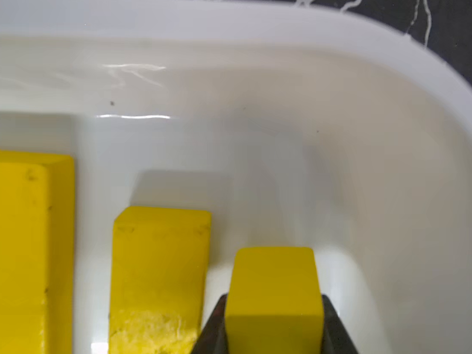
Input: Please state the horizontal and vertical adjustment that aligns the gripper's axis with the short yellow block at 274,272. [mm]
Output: Left by 1 mm and up by 18 mm.
